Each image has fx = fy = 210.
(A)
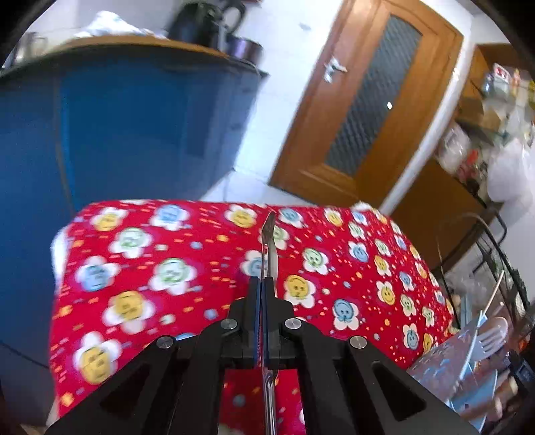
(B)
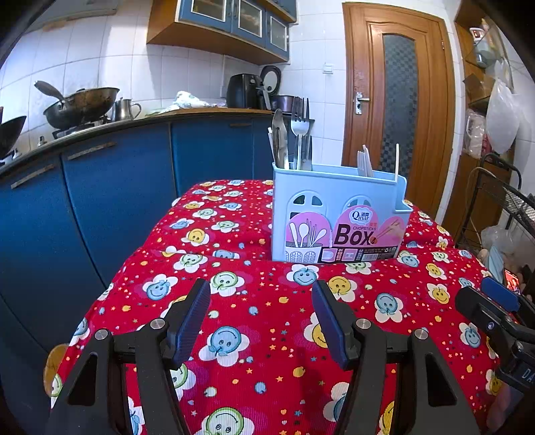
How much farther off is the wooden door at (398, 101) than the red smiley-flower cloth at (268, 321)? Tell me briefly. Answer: 84.9 cm behind.
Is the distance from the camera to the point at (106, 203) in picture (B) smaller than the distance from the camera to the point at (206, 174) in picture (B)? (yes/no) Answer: yes
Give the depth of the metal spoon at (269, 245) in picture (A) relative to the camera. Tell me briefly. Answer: Around 14.5 cm.
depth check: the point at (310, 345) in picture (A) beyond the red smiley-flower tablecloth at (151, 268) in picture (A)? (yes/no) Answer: no
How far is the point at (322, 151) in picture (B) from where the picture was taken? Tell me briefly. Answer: 154.2 cm or so.
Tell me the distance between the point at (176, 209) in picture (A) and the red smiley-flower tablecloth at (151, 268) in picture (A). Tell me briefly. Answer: Approximately 8.6 cm.
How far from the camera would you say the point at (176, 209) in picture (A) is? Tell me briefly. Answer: Approximately 23.0 cm.
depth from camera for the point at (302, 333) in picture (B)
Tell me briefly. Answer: It's roughly 15.8 cm from the lens.
